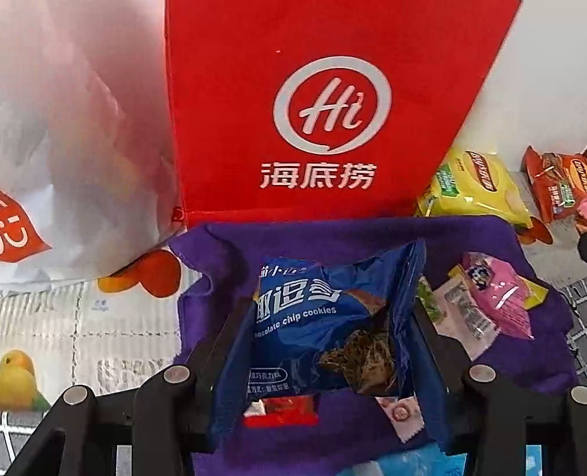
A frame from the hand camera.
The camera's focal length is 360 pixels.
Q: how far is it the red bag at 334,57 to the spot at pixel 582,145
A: ~577 millimetres
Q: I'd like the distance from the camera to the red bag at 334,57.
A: ~201 millimetres
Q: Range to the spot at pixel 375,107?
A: ~238 millimetres
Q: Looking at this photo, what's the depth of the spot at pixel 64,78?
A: ~172 millimetres
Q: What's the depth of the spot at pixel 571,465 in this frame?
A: ~42 millimetres
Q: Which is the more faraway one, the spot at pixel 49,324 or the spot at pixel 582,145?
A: the spot at pixel 582,145
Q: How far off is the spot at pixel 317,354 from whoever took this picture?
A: ~105 millimetres
